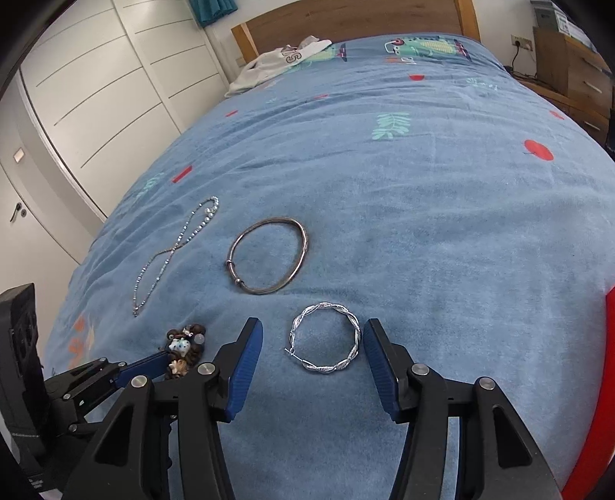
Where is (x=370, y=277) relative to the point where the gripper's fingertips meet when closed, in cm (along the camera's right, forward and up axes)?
(3.3, 1.0, 2.8)

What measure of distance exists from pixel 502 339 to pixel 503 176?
15.3 cm

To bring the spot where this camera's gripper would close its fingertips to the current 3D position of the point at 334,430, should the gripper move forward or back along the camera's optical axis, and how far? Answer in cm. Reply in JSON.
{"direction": "back", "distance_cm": 3.5}

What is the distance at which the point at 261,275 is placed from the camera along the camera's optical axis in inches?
6.68

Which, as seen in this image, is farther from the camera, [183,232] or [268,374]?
[183,232]

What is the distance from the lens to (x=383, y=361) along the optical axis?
84 millimetres

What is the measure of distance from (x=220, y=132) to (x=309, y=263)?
18.85 inches

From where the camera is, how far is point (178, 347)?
5.80 inches

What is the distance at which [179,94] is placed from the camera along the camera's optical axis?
1.046m

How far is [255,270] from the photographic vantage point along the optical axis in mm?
175

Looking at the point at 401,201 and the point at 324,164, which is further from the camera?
the point at 324,164

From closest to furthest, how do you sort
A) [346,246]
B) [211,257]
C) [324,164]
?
[346,246] < [211,257] < [324,164]

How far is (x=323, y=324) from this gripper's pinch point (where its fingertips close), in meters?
0.005

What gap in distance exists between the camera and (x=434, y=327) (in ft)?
0.360

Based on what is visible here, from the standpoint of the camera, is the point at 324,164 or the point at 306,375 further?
the point at 324,164

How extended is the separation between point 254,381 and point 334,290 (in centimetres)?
7.2

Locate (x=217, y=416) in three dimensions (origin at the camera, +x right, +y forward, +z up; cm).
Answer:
(-3.1, 6.2, -5.1)

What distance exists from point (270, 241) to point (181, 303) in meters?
0.094

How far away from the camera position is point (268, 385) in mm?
118

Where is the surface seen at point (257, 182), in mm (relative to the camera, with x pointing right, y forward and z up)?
(-60, 244, 87)

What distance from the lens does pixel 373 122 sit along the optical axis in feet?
0.887

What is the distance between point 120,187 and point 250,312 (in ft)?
4.049

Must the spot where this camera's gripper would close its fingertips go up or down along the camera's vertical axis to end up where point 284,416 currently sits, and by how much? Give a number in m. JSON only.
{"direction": "down", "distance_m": 0.045}

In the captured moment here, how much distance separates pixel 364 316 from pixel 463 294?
0.194ft

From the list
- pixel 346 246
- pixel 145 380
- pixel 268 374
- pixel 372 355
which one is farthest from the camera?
pixel 346 246

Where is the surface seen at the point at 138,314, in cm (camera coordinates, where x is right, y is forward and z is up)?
(-17.8, 19.0, -5.3)

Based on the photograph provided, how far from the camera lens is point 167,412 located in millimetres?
60
